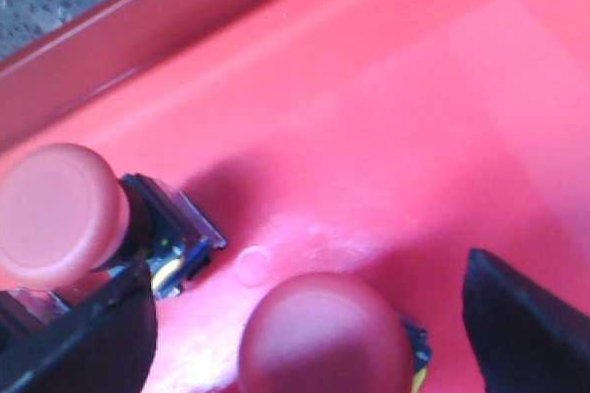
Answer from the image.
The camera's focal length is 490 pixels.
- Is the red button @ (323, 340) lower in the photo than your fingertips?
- Yes.
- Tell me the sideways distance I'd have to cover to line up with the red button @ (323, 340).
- About 1 mm right.
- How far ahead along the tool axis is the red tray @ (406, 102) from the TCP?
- Estimated 90 mm.
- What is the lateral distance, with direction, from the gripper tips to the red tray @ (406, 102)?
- Something like 37 mm right.
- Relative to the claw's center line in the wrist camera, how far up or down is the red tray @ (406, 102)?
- That's 25 mm up, gripper frame.
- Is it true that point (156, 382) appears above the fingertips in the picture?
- No.
